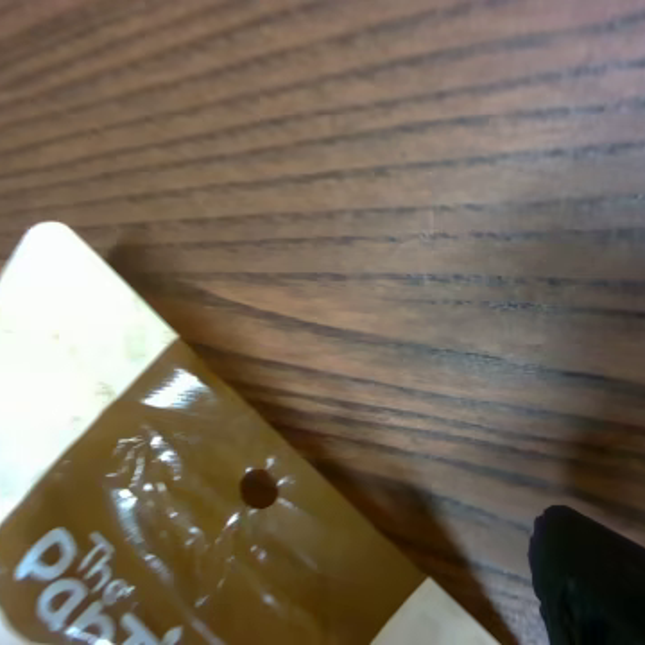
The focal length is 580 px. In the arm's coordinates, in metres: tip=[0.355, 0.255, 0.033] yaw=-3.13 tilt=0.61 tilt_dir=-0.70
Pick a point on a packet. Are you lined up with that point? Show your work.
Packet: at (154, 531)
Where the gripper would land, going straight down: (299, 498)
Offset right in the image: about -0.025 m
Offset up in the image: about -0.007 m
Image right, in the arm's axes = (cos(yaw), sin(yaw)) = (cos(-3.13), sin(-3.13)) = (-1.000, -0.012)
Image up, in the arm's axes = (-sin(yaw), cos(yaw)) = (0.012, -1.000)
Move = offset right * image right + offset up * image up = -0.025 * (-1.000, -0.012) + (-0.007) * (0.012, -1.000) = (0.025, 0.007) m
New position = tip + move = (0.355, 0.255) + (0.025, 0.007) = (0.380, 0.262) m
Length of the move = sqrt(0.025^2 + 0.007^2) = 0.026 m
Lined up (within 0.02 m)? 0.026 >= 0.02, so no
